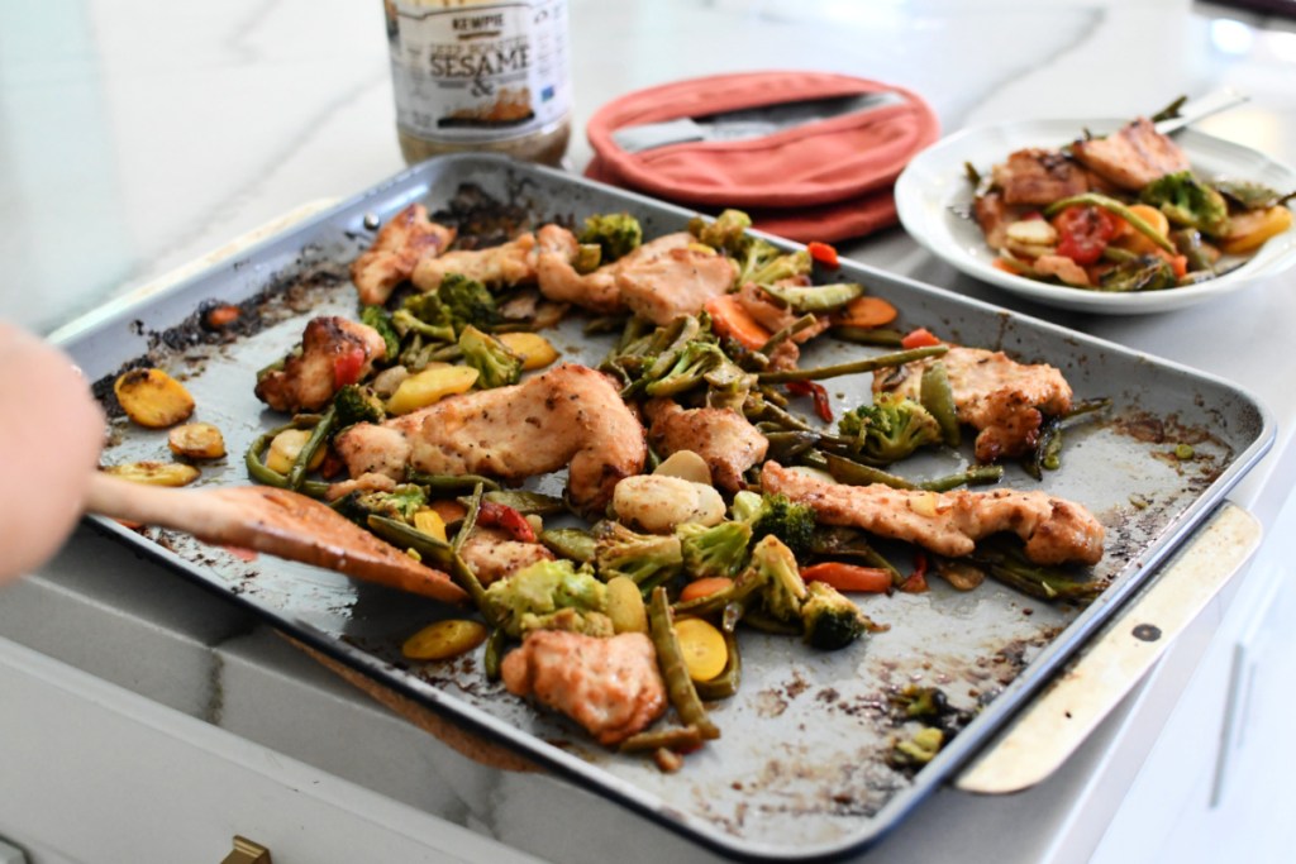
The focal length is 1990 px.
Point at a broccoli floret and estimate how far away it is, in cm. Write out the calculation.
Location: (549, 600)
Opposite edges: (486, 596), (606, 602)
Size in the image = sqrt((606 - 486)**2 + (602 - 596)**2) = 120 px
True size ~ 4.3 cm
Distance from the camera = focal length * true size / size in the image = 1990 * 4.3 / 120 = 71.3 cm
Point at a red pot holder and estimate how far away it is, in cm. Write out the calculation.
Location: (767, 149)
Opposite edges: (591, 142), (928, 144)
Size in the image = sqrt((928 - 591)**2 + (144 - 142)**2) = 337 px
True size ~ 18.0 cm
Distance from the camera = focal length * true size / size in the image = 1990 * 18.0 / 337 = 106.3 cm
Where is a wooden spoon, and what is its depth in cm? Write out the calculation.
Location: (272, 529)
Opposite edges: (91, 482), (467, 593)
Size in the image = sqrt((467 - 91)**2 + (593 - 482)**2) = 392 px
True size ~ 13.0 cm
Distance from the camera = focal length * true size / size in the image = 1990 * 13.0 / 392 = 66.0 cm
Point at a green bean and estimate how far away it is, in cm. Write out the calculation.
Location: (854, 366)
Opposite edges: (761, 381), (949, 348)
Size in the image = sqrt((949 - 761)**2 + (381 - 348)**2) = 191 px
True size ~ 8.2 cm
Distance from the camera = focal length * true size / size in the image = 1990 * 8.2 / 191 = 85.4 cm
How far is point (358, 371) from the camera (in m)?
0.85
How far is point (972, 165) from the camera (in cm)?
101.7
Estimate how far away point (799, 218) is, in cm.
100.6
